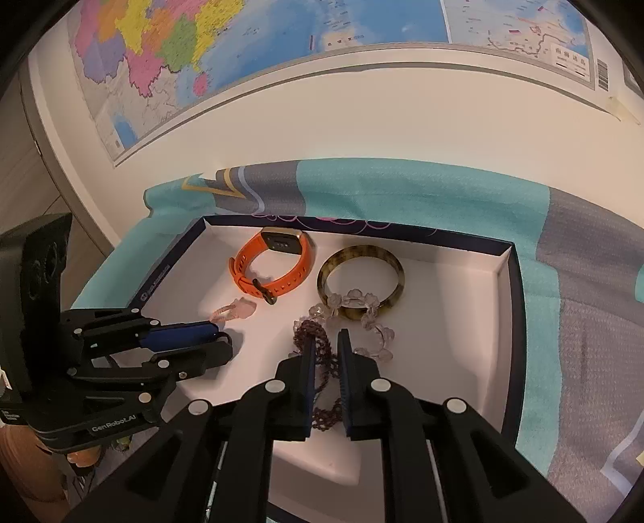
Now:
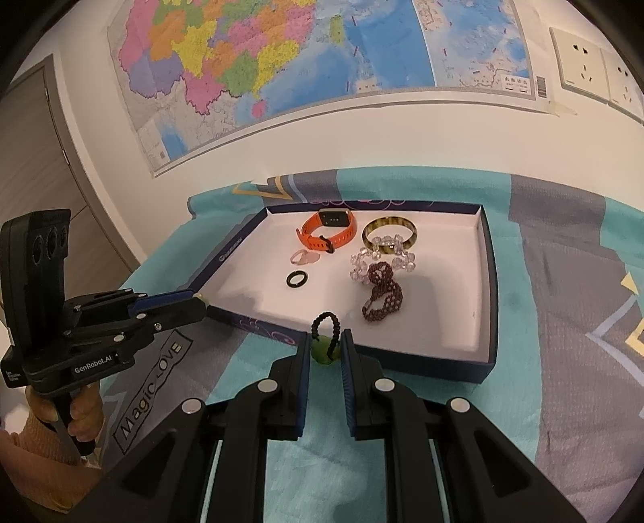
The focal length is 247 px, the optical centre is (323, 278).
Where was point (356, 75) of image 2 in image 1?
[323, 26]
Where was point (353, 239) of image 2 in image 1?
[305, 280]
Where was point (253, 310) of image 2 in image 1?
hidden
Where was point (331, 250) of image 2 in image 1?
[271, 300]
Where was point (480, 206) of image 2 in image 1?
[510, 245]
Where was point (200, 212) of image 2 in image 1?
[156, 208]
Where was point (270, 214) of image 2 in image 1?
[209, 226]
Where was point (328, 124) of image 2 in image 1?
[285, 97]
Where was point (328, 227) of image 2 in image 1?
[276, 253]
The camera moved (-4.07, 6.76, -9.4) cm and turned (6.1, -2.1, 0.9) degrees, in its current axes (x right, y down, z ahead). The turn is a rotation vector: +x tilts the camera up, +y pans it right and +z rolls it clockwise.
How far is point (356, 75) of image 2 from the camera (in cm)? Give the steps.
Same point in image 1: (323, 26)
Lens distortion: too large to triangulate
Estimated depth ≈ 24.2 cm
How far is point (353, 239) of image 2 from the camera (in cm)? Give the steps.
Same point in image 1: (305, 280)
Lens distortion: small
Corrected for the turn = (305, 280) rotated by (-6.1, 2.1, -0.9) degrees = (314, 307)
Shift in y = 307 - 239 = 68 px
Pixels from centre = 307 - 278 = 29 px
Depth = (focal length × move down - pixels from centre × move ahead) / shift = (247 × 6.76 - 29 × (-9.4)) / 68 = (1669.72 - (-272.6)) / 68 = 1942.32 / 68 = 28.6 cm
